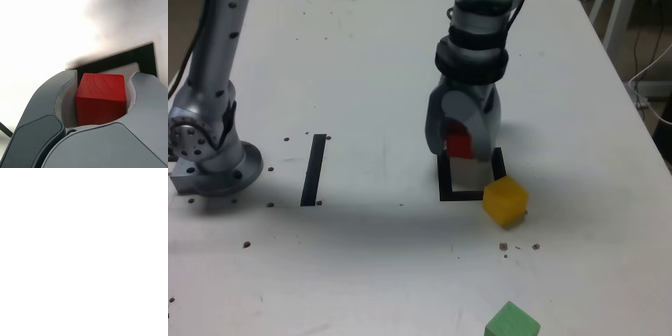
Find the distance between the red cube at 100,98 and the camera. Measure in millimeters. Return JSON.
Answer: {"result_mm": 104}
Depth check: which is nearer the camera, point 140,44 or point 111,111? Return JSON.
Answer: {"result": "point 111,111"}
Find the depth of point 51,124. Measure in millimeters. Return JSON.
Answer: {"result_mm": 70}
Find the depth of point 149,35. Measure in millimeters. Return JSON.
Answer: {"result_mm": 132}
